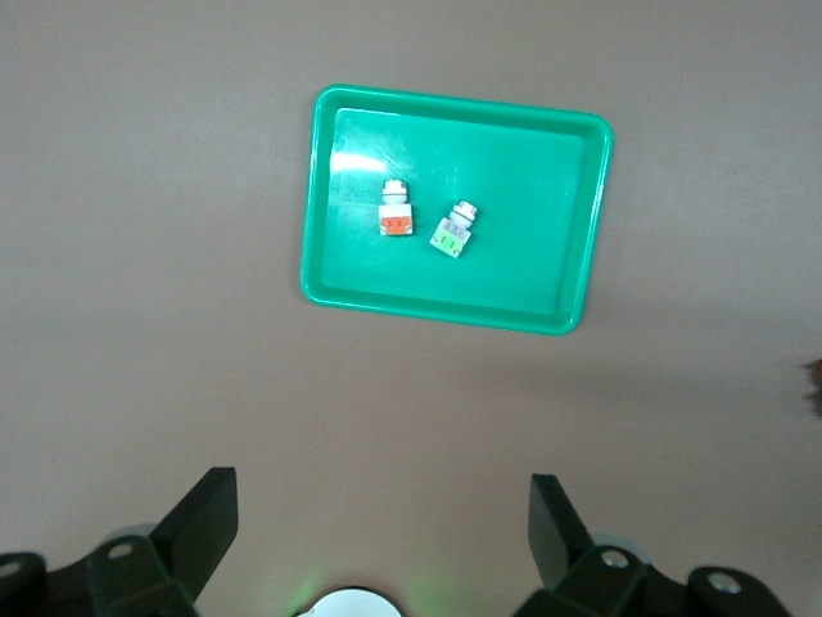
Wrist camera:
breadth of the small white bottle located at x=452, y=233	0.037 m
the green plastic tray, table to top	0.022 m
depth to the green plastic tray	0.586 m
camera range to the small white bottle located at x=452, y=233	0.573 m
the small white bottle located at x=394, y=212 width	0.037 m
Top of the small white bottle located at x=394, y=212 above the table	0.029 m
